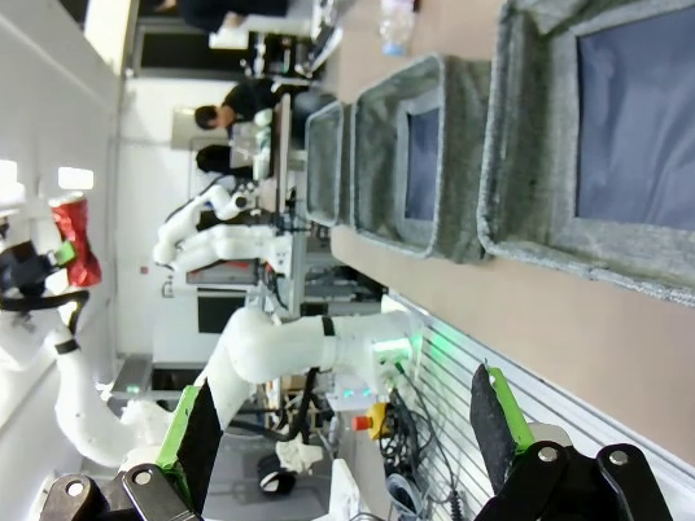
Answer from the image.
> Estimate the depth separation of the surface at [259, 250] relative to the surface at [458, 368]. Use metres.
1.80m behind.
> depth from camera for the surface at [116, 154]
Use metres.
The depth is 5.51m.
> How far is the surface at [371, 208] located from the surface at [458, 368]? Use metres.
My estimate is 0.34m.
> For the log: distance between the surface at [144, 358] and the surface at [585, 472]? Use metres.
The distance is about 6.20m.
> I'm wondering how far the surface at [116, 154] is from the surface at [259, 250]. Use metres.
Roughly 4.02m.
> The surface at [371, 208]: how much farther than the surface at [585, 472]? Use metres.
About 0.64m further away.
